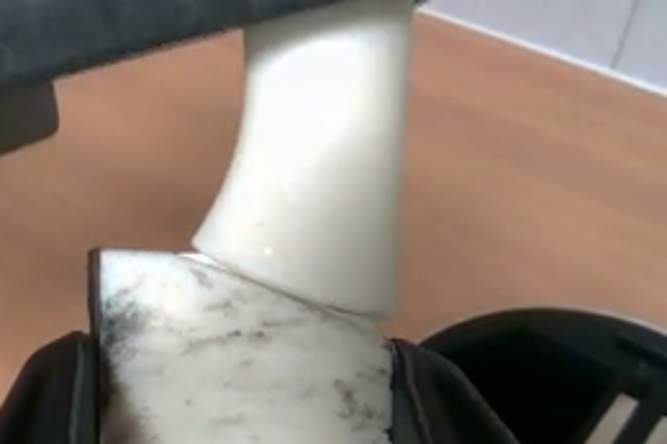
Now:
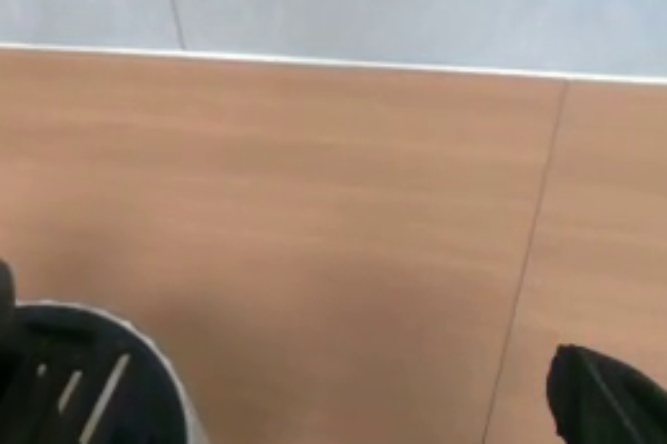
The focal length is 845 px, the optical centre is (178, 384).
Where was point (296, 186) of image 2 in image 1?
out of view
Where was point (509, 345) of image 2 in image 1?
out of view
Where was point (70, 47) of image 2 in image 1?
[483, 29]
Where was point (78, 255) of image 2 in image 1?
[456, 248]
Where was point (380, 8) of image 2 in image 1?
out of view
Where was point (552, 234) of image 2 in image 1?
out of view
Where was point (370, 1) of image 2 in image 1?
out of view
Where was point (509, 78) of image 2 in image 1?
out of view
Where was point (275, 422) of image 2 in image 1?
out of view
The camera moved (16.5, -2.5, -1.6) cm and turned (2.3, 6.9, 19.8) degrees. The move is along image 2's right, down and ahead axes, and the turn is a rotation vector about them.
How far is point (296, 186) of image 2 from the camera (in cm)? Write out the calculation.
Same point in image 1: out of view, so can't triangulate
Depth by eye ≈ 64.1 cm
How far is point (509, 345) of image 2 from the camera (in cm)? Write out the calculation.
Same point in image 1: out of view, so can't triangulate
Depth by eye ≈ 52.6 cm
